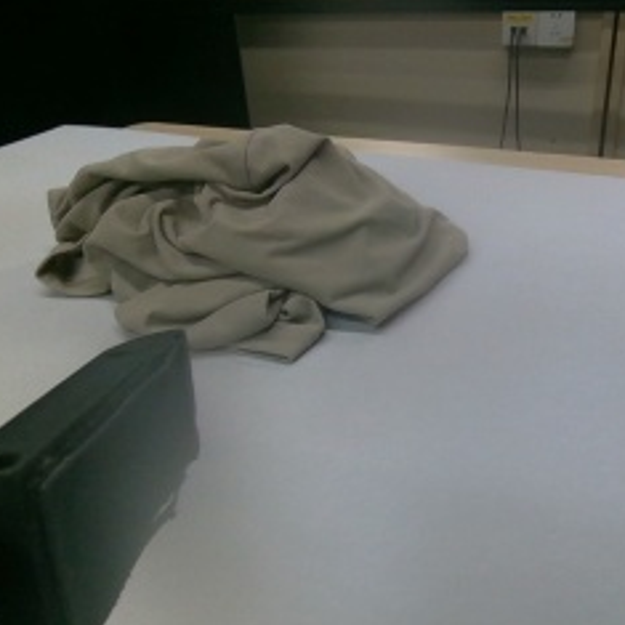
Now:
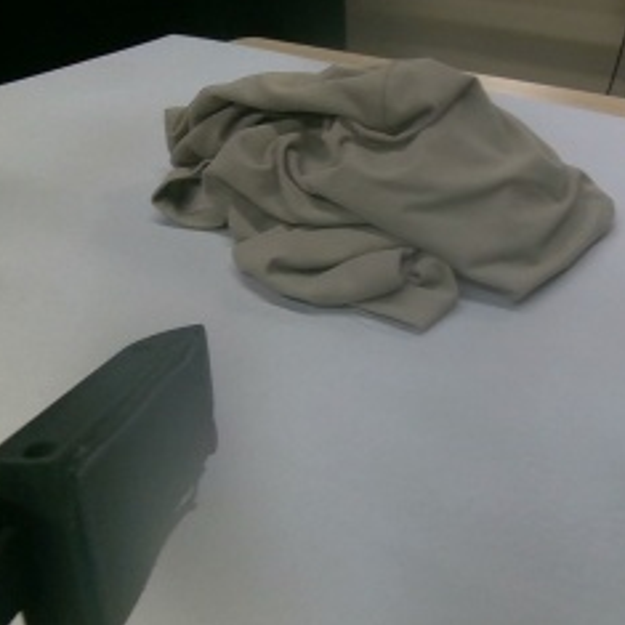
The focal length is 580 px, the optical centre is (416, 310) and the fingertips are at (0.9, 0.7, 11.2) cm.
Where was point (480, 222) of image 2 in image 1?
[338, 259]
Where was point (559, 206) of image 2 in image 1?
[413, 240]
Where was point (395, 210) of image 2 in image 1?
[261, 258]
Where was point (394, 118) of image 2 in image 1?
[257, 178]
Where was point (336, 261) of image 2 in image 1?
[211, 309]
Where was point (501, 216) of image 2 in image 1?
[358, 253]
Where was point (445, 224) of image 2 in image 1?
[307, 265]
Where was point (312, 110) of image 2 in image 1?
[183, 178]
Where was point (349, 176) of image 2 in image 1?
[218, 232]
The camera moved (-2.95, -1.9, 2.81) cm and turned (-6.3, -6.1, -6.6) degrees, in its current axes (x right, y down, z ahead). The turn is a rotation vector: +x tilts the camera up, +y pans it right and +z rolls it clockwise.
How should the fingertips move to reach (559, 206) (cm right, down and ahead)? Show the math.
In image 1: (413, 240)
Lens distortion: small
Corrected for the turn = (413, 240) rotated by (6.3, 6.1, 6.6) degrees = (487, 177)
Shift in x = 487 − 559 = -72 px
Pixels from centre = 487 − 416 = 71 px
Depth = (focal length × move right − pixels from centre × move ahead) / shift = (580 × (-2.95) − 71 × 2.81) / (-72) = (-1711 − 199.51) / (-72) = -1910.51 / (-72) = 26.5 cm
Right of the camera = (x − centre x) × depth / focal length = (559 − 416) × 26.5 / 580 = 6.5 cm
Down from the camera = (y − centre y) × depth / focal length = (206 − 310) × 26.5 / 580 = -4.8 cm
From the fingertips = (right, down, depth) − fingertips = (6.5, -4.8, 26.5) − (0.9, 0.7, 11.2) = (5.6, -5.5, 15.3) cm
Between the fingers? no
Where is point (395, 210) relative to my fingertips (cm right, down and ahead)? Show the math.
In image 1: (261, 258)
Lens distortion: small
Corrected for the turn = (261, 258) rotated by (6.3, 6.1, 6.6) degrees = (334, 181)
Shift in x = 334 − 395 = -61 px
Pixels from centre = 334 − 416 = -82 px
Depth = (focal length × move right − pixels from centre × move ahead) / shift = (580 × (-2.95) − (-82) × 2.81) / (-61) = (-1711 − (-230.42)) / (-61) = -1480.58 / (-61) = 24.3 cm
Right of the camera = (x − centre x) × depth / focal length = (395 − 416) × 24.3 / 580 = -0.9 cm
Down from the camera = (y − centre y) × depth / focal length = (210 − 310) × 24.3 / 580 = -4.2 cm
From the fingertips = (right, down, depth) − fingertips = (-0.9, -4.2, 24.3) − (0.9, 0.7, 11.2) = (-1.8, -4.9, 13.1) cm
Between the fingers? no
